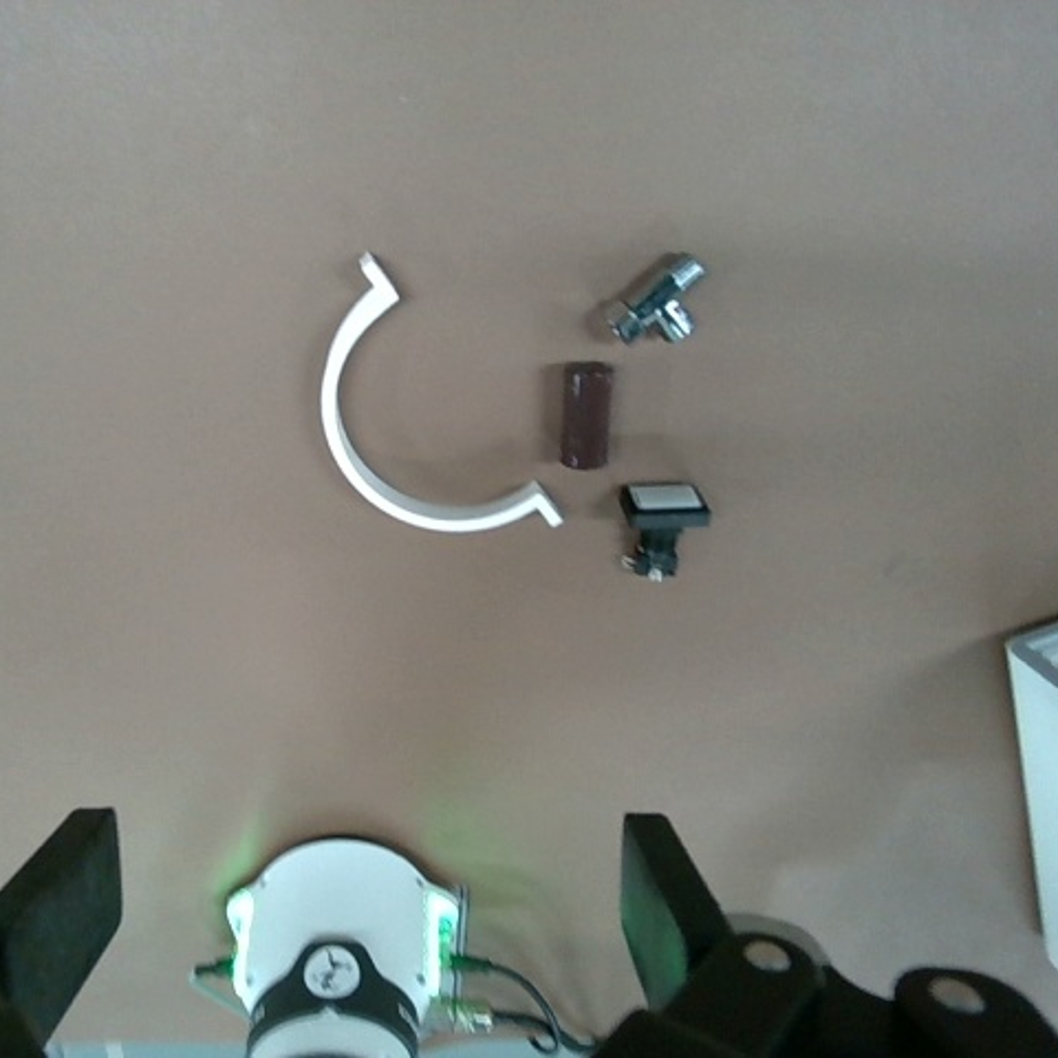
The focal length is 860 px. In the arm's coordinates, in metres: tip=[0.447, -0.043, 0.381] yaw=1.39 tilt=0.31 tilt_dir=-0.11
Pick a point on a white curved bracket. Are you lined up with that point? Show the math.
White curved bracket: pixel (527, 501)
Where the gripper would land: (390, 393)
Offset right in the image ≈ 0.085 m
Offset up in the image ≈ -0.068 m
Image right, in the arm's axes = (cos(yaw), sin(yaw)) = (cos(1.39), sin(1.39)) = (0.180, 0.984)
Image up, in the arm's axes = (-sin(yaw), cos(yaw)) = (-0.984, 0.180)
Move = offset right × image right + offset up × image up = 0.085 × (0.180, 0.984) + (-0.068) × (-0.984, 0.180) = (0.082, 0.071) m
Target = tip + move = (0.447, -0.043) + (0.082, 0.071) = (0.529, 0.028) m
Length of the move = √(0.082² + 0.071²) = 0.108 m
Lined up (within 0.02 m)? 0.108 ≥ 0.02, so no
